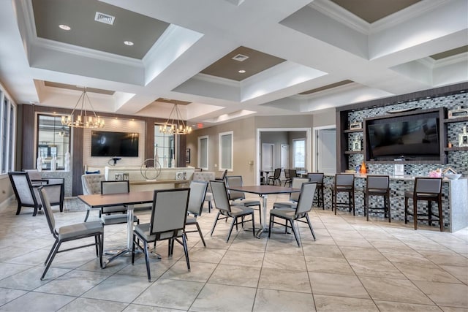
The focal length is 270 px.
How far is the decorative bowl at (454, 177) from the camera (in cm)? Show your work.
Endpoints: (444, 176), (461, 176)
Physical size ~ 30.1 cm
Size in the image = 461 - 444 = 17 px
Depth = focal length * physical size / size in the image = 270 * 30.1 / 17 = 478.1 cm
